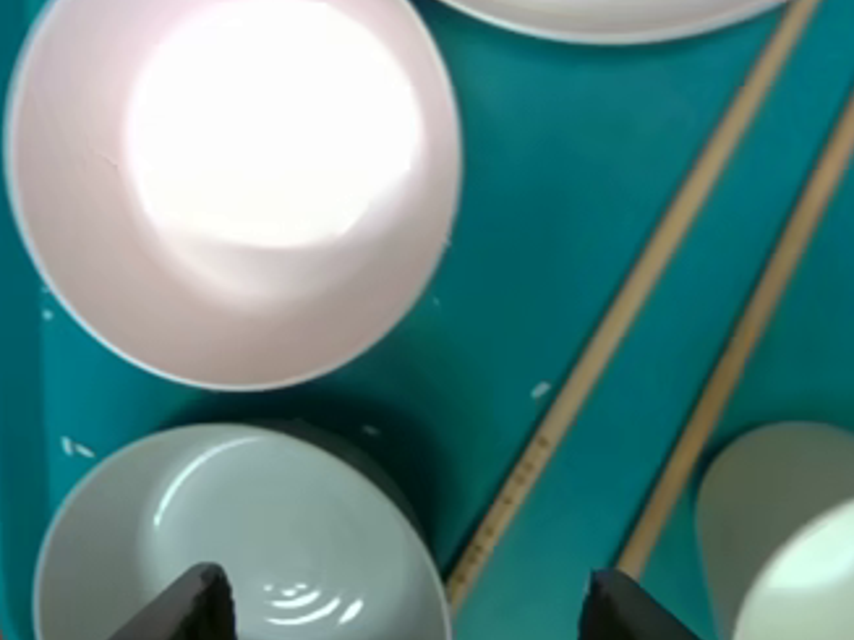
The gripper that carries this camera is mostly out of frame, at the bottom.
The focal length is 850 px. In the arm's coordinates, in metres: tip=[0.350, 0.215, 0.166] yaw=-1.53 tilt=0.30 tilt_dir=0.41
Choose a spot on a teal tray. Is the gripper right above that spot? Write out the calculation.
Teal tray: at (586, 118)
Spot straight below the gripper: (466, 335)
Gap right in the picture ≈ 0.034 m
Gap up in the picture ≈ 0.065 m
Picture right, in the arm's axes = (cos(yaw), sin(yaw)) = (cos(-1.53), sin(-1.53)) = (0.041, -0.999)
Picture up, in the arm's axes = (-sin(yaw), cos(yaw)) = (0.999, 0.041)
Move = gap right · picture right + gap up · picture up = 0.034 · (0.041, -0.999) + 0.065 · (0.999, 0.041) = (0.066, -0.031) m
Target = tip + move = (0.350, 0.215) + (0.066, -0.031) = (0.416, 0.184) m
Distance to move = √(0.066² + (-0.031)²) = 0.073 m
Lined up (within 0.02 m)? 0.073 ≥ 0.02, so no
